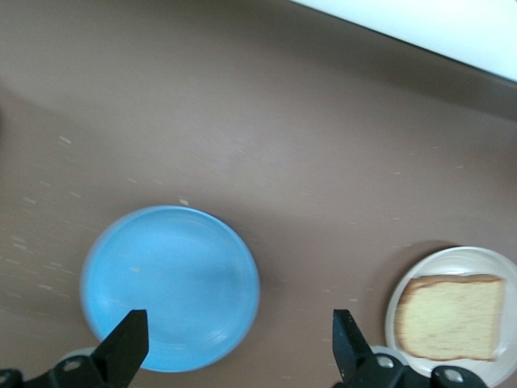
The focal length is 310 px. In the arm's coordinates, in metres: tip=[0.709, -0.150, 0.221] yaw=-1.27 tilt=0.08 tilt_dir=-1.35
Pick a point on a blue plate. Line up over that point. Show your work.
Blue plate: pixel (173, 262)
Going straight down, the gripper lands at: (238, 234)
Offset right in the image ≈ -0.080 m
Offset up in the image ≈ -0.034 m
Image right, in the arm's axes = (cos(yaw), sin(yaw)) = (cos(-1.27), sin(-1.27)) = (0.296, -0.955)
Image up, in the arm's axes = (-sin(yaw), cos(yaw)) = (0.955, 0.296)
Move = offset right × image right + offset up × image up = -0.080 × (0.296, -0.955) + (-0.034) × (0.955, 0.296) = (-0.056, 0.066) m
Target = tip + move = (0.709, -0.150) + (-0.056, 0.066) = (0.653, -0.084) m
Distance to move = √((-0.056)² + 0.066²) = 0.087 m
Lined up already (within 0.02 m)? 0.087 ≥ 0.02, so no
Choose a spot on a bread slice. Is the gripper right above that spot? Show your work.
Bread slice: pixel (447, 315)
Going straight down, the gripper lands at: (238, 234)
Offset right in the image ≈ 0.267 m
Offset up in the image ≈ -0.116 m
Image right, in the arm's axes = (cos(yaw), sin(yaw)) = (cos(-1.27), sin(-1.27)) = (0.296, -0.955)
Image up, in the arm's axes = (-sin(yaw), cos(yaw)) = (0.955, 0.296)
Move = offset right × image right + offset up × image up = 0.267 × (0.296, -0.955) + (-0.116) × (0.955, 0.296) = (-0.032, -0.289) m
Target = tip + move = (0.709, -0.150) + (-0.032, -0.289) = (0.677, -0.439) m
Distance to move = √((-0.032)² + (-0.289)²) = 0.291 m
Lined up (within 0.02 m)? 0.291 ≥ 0.02, so no
